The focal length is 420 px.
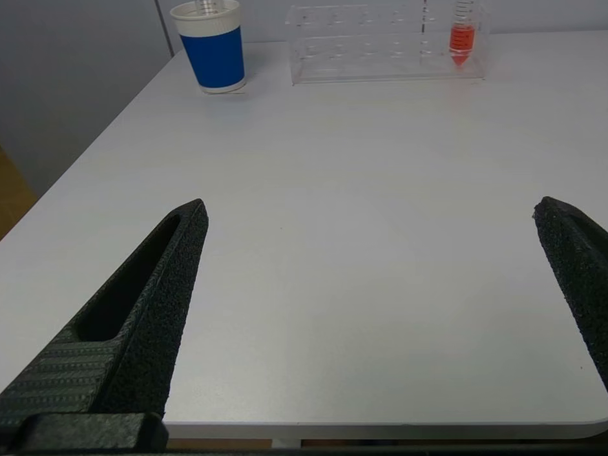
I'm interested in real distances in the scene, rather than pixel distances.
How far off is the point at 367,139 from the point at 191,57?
0.825 ft

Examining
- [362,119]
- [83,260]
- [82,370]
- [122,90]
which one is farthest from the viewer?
[122,90]

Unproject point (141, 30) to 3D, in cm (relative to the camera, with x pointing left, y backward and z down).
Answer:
(26.7, -71.2, -32.9)

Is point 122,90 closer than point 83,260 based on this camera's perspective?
No

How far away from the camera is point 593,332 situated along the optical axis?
0.288 feet

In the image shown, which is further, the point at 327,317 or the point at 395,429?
the point at 327,317

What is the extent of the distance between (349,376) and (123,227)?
226 mm

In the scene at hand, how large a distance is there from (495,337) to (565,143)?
0.244 metres

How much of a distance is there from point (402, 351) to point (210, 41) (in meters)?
0.413

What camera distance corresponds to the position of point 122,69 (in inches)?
30.29

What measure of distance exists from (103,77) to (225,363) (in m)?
0.720

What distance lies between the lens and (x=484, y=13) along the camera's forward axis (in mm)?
588

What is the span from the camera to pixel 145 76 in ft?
2.534

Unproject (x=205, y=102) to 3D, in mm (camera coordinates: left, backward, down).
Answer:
(120, -523, -155)

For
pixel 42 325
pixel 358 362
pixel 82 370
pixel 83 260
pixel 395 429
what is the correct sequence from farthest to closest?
1. pixel 83 260
2. pixel 42 325
3. pixel 358 362
4. pixel 395 429
5. pixel 82 370

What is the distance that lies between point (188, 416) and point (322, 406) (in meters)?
0.071

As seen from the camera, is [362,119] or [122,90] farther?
[122,90]

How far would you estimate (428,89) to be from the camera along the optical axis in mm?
493

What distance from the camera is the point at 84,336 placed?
79 mm

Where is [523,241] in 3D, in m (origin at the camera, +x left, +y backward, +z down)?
(-0.159, -0.288, 0.010)

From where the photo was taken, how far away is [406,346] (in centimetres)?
23.9

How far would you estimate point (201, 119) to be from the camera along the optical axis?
48.6 centimetres

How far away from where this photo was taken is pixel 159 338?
0.292ft
